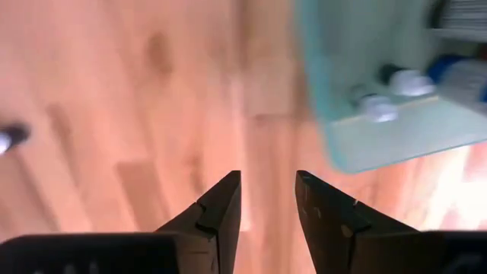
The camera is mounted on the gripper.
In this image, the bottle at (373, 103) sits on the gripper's right.
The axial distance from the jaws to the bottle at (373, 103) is 119 millimetres.
